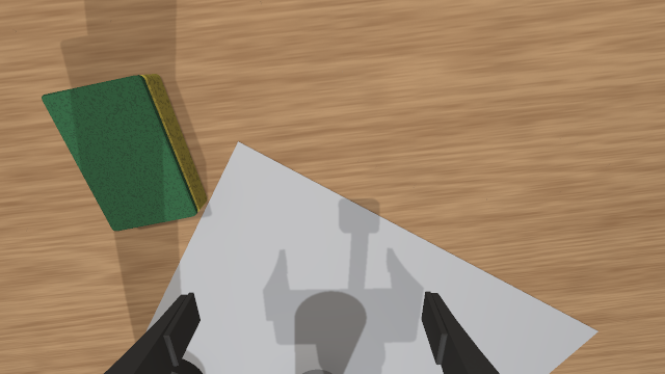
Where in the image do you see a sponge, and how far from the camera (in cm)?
(129, 150), 22.6 cm

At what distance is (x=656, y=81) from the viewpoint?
251 mm

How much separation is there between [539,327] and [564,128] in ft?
0.762

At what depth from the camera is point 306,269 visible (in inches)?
12.11

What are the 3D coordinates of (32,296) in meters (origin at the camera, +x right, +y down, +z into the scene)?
(-0.301, 0.110, 0.308)

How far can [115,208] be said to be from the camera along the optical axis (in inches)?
9.56

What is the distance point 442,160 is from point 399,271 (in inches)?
4.78

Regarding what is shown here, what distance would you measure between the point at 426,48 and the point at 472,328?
0.992 ft

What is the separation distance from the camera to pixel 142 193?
0.239m

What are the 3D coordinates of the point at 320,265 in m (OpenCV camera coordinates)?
(-0.012, 0.078, 0.306)

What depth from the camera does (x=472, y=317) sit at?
1.118ft

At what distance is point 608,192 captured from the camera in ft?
0.947

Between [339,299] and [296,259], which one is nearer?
[296,259]

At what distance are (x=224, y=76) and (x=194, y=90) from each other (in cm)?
2.7

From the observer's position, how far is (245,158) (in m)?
0.262

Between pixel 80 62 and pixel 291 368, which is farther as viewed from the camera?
pixel 291 368

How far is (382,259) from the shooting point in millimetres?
307
